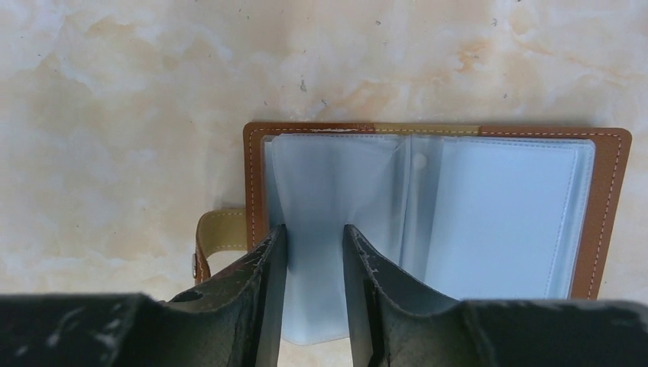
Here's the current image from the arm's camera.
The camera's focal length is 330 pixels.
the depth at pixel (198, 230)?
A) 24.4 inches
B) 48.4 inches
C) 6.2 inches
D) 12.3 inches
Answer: C
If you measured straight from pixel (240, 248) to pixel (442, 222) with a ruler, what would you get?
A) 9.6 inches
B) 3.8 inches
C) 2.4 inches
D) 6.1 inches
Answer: B
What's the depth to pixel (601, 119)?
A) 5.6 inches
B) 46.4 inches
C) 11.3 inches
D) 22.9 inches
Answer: A
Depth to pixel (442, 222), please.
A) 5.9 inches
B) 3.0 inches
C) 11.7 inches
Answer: A
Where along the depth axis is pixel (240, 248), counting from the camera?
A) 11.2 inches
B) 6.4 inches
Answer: B
